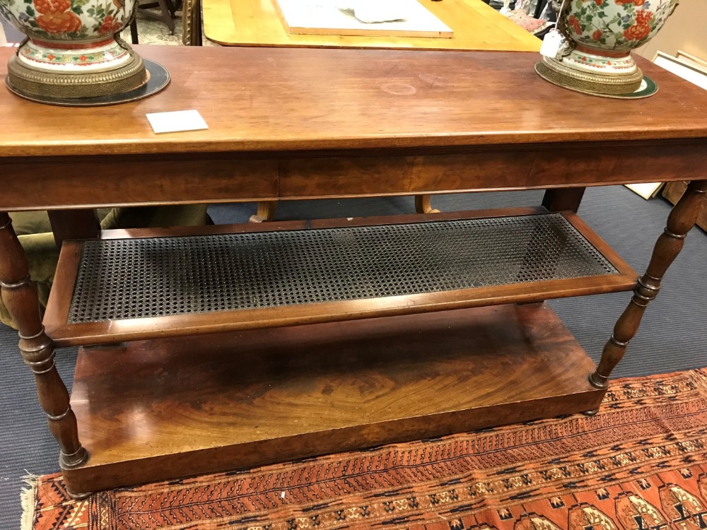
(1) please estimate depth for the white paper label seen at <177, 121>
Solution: 1.29 m.
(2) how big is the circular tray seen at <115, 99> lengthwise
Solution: 0.26 m.
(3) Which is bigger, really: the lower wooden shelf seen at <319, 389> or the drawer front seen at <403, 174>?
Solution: The lower wooden shelf.
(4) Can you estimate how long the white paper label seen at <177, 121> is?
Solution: 0.09 m.
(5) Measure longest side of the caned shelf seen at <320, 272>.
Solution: 1.18 m.
